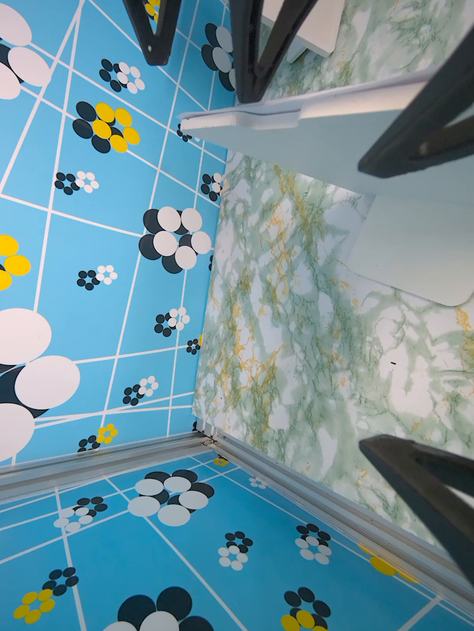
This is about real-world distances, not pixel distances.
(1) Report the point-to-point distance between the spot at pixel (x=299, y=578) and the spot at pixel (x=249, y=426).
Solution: roughly 21.0cm
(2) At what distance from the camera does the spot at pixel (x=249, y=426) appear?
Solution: roughly 50.9cm
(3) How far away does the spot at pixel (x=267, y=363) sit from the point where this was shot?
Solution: roughly 50.7cm
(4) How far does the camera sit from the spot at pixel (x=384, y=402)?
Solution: roughly 36.8cm
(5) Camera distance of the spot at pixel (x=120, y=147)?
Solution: roughly 50.9cm
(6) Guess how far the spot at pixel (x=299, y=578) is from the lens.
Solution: roughly 35.8cm
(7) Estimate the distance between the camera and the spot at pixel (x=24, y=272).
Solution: roughly 42.0cm
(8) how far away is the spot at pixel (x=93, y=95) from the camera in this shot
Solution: roughly 47.1cm
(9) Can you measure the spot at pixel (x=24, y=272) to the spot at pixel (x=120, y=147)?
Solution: roughly 29.8cm
